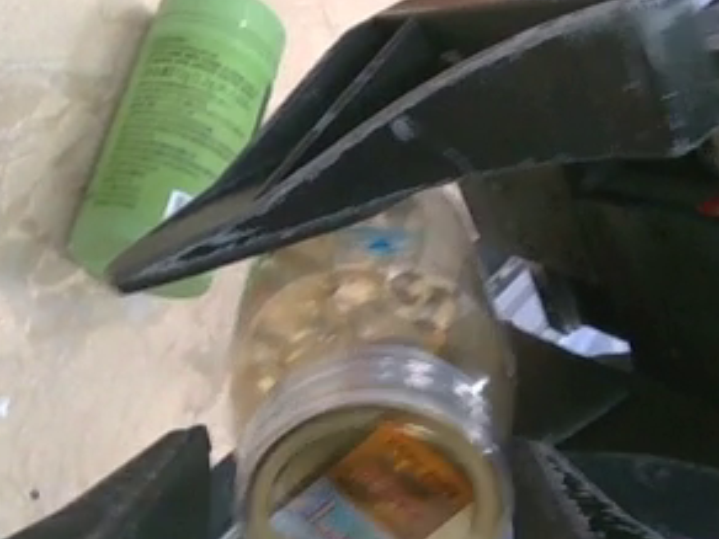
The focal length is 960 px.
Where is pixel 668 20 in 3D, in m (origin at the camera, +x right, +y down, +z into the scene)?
(0.040, -0.032, 0.123)

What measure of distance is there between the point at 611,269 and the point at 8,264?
21.5cm

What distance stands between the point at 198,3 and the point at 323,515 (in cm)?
25.1

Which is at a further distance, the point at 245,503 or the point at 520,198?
the point at 520,198

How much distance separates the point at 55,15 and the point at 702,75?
0.27 meters

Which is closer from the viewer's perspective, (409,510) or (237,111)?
(409,510)

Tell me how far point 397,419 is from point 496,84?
0.05 metres

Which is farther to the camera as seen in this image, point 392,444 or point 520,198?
point 520,198

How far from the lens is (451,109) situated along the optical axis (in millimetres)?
151

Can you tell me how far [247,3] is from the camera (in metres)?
0.35

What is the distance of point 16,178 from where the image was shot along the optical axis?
1.061ft

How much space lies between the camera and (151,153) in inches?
12.69

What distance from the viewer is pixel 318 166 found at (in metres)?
0.17

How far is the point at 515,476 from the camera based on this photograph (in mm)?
131

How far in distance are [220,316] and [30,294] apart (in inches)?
3.55

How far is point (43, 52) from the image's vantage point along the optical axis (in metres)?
0.34

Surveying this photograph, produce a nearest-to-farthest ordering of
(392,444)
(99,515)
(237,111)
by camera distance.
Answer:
(99,515) → (392,444) → (237,111)

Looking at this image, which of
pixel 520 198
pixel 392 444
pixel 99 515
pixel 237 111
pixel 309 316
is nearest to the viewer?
pixel 99 515

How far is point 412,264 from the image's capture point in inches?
6.48

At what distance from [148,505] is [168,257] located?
0.08 meters

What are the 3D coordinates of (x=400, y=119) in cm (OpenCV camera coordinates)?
(0.7, -2.4, 15.6)

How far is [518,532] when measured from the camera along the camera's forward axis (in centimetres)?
12.4

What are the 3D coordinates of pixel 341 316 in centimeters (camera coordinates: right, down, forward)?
(-0.3, 0.8, 15.6)
